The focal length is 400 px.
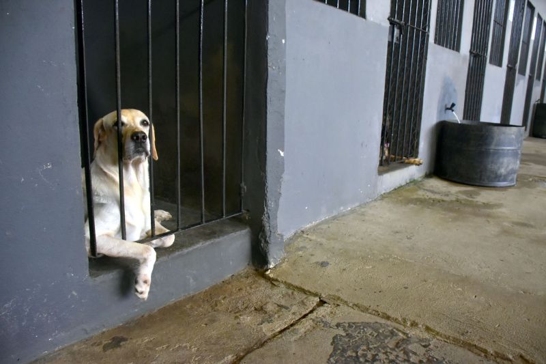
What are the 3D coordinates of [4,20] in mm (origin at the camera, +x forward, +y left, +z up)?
(1520, 1021, 615)

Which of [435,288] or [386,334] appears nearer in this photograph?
[386,334]

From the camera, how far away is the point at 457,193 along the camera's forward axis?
534 cm

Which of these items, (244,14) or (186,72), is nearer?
(244,14)

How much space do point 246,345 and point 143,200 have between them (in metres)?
1.11

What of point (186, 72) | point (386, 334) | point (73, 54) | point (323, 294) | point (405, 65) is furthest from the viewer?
point (405, 65)

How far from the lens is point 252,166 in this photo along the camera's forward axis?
9.46 feet

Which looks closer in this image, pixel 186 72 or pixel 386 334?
pixel 386 334

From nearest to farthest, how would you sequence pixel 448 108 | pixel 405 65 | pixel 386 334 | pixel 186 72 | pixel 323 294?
pixel 386 334 < pixel 323 294 < pixel 186 72 < pixel 405 65 < pixel 448 108

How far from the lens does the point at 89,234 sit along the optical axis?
6.91 feet

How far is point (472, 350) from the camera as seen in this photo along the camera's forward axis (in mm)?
2035

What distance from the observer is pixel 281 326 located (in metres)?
2.21

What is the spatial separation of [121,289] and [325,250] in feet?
5.39

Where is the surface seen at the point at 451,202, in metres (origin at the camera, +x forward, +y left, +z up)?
(4.85, -2.17, -0.25)

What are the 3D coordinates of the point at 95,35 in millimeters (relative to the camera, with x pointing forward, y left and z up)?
(3980, 1771, 1455)

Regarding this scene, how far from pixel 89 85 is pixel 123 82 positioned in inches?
23.1

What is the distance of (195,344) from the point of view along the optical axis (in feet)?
6.64

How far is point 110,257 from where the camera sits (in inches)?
89.4

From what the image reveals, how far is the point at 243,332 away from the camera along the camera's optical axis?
214 cm

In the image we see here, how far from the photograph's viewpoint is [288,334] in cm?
214

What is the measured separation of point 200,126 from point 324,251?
4.70 feet

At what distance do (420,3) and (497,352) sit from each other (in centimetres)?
465

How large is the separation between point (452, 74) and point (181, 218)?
17.2ft
